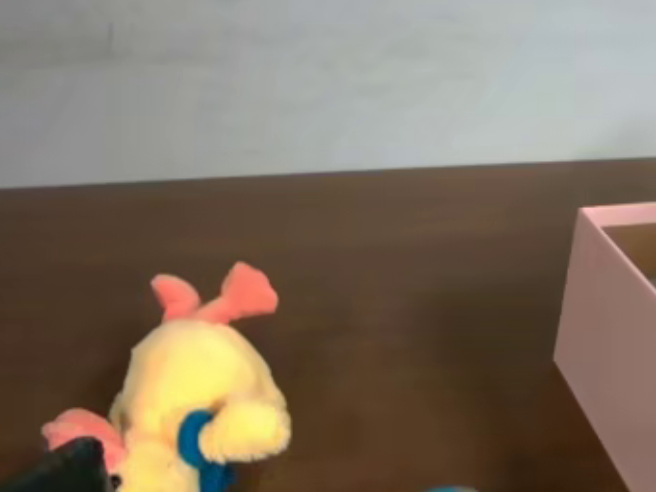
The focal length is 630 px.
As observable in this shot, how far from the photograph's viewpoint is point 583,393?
32.6 cm

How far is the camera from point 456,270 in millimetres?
458

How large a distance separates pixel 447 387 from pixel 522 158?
1.144ft

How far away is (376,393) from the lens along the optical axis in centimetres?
35.4

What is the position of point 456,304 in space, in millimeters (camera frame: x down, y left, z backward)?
(40, -89, -422)

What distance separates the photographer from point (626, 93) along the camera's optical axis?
59.5 centimetres

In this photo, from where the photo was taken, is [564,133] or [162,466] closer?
[162,466]

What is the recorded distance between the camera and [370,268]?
1.537 ft

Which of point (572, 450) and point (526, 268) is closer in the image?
point (572, 450)

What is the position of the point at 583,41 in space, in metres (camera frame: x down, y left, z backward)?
(-0.198, -0.246, -0.572)

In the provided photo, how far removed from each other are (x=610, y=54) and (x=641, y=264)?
0.333 meters

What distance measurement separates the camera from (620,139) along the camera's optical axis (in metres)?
0.618

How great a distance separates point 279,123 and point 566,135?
0.288m

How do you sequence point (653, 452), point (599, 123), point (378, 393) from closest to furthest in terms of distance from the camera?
1. point (653, 452)
2. point (378, 393)
3. point (599, 123)

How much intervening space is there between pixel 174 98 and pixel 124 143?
0.065 metres

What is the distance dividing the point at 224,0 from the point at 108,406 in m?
0.358

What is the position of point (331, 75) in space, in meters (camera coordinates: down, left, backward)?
(-0.158, -0.005, -0.586)

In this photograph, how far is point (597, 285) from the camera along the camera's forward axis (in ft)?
0.990

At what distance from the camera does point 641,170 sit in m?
0.597

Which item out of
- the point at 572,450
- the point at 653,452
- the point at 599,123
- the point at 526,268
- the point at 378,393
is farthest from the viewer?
the point at 599,123

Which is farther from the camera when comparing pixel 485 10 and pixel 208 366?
pixel 485 10

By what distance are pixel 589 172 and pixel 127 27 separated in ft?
1.469

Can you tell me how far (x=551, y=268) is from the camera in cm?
45.3
